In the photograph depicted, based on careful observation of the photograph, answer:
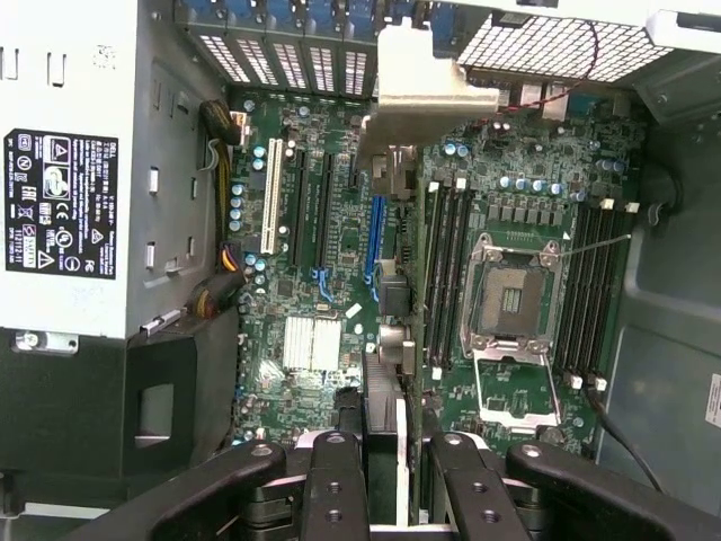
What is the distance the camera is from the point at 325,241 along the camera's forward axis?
34.8cm

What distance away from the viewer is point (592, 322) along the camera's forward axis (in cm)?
36.3

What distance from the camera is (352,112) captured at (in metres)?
0.340

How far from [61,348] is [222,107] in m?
0.163

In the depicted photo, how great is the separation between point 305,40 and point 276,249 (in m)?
0.157

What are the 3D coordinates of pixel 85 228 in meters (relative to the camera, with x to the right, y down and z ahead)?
(-0.126, -0.022, 0.202)

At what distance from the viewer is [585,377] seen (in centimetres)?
35.9

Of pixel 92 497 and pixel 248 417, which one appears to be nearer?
pixel 92 497

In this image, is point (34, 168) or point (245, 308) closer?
point (34, 168)

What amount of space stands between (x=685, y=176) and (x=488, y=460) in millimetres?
306

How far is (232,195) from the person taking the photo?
34.0 cm

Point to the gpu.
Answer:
[390, 337]

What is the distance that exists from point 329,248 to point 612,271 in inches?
9.05

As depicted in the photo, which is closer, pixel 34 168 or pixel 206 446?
pixel 34 168

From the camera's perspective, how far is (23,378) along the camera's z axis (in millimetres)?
209

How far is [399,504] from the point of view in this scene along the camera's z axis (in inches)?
4.27

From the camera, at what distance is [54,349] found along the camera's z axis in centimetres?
20.9

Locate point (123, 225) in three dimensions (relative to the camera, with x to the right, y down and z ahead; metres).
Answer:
(-0.109, -0.023, 0.204)
